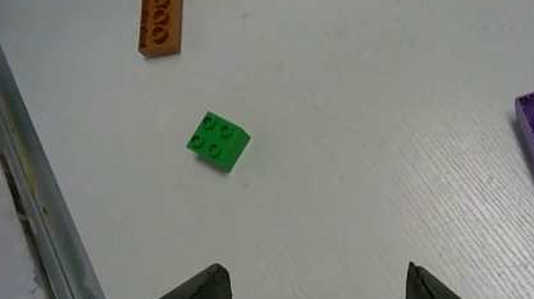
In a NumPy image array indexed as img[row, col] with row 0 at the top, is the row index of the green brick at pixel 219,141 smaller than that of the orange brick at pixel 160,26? No
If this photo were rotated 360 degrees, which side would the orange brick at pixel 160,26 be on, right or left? Left
